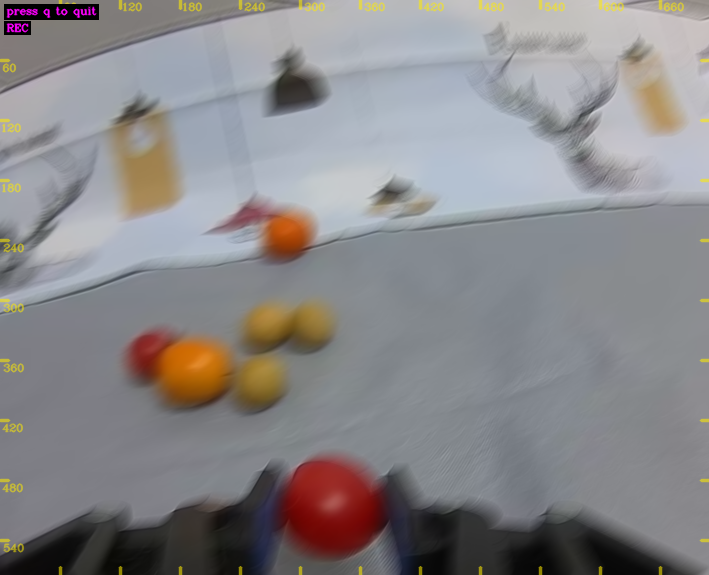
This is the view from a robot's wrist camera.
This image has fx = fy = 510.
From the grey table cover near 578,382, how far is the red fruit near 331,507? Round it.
7 inches
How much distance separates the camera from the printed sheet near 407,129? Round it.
21 inches
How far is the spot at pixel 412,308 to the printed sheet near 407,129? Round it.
11 inches
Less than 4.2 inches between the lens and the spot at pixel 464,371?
no
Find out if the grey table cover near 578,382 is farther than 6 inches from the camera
yes
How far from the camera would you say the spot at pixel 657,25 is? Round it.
22 inches
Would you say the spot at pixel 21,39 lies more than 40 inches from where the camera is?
no
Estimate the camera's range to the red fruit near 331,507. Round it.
5 inches
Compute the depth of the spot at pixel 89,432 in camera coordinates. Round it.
10 inches
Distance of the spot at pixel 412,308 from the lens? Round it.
13 inches
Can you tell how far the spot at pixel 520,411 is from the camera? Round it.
9 inches
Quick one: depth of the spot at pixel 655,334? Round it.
11 inches
